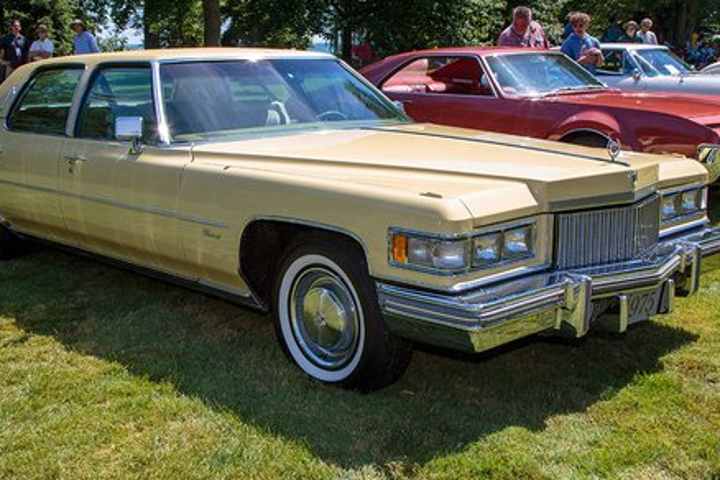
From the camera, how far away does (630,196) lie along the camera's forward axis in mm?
3884

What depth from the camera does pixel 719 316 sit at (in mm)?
5009

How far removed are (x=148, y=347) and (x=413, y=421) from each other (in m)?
1.58

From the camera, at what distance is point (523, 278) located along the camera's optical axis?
3.61m

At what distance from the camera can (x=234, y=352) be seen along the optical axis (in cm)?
446

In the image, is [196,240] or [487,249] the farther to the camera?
[196,240]

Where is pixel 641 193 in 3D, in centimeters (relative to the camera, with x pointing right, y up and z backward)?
(127, 21, -398)

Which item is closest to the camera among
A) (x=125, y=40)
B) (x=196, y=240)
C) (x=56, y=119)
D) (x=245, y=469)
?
(x=245, y=469)

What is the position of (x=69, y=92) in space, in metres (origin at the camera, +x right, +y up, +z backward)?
(-1.78, 0.90, -5.37)

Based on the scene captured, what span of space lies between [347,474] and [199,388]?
1.04 m

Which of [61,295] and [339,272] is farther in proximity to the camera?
[61,295]

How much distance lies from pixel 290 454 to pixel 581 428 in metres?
1.21

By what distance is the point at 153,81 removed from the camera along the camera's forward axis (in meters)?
4.74

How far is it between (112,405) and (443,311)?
60.7 inches

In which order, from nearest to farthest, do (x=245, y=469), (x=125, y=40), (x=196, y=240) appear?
(x=245, y=469)
(x=196, y=240)
(x=125, y=40)

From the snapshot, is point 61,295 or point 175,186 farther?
point 61,295

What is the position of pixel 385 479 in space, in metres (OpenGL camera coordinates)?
(0.09, -0.88, -3.24)

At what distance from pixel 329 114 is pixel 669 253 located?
2.02m

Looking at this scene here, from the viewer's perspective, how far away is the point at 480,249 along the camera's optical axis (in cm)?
349

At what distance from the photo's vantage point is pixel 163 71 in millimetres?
4777

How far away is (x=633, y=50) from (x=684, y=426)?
9022 mm

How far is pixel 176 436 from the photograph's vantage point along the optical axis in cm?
355

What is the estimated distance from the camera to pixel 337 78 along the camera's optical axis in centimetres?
535
